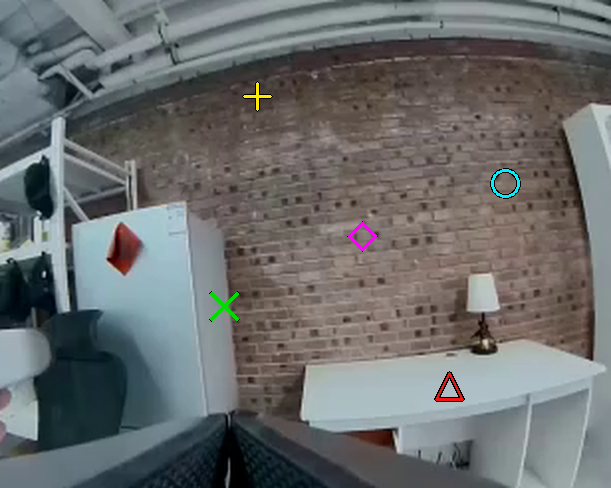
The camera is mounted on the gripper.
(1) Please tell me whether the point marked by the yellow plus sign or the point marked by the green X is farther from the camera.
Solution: The point marked by the yellow plus sign
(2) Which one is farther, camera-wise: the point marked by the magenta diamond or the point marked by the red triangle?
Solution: The point marked by the magenta diamond
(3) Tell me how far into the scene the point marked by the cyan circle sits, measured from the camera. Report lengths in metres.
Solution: 1.59m
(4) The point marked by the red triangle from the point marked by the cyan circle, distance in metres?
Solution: 1.15m
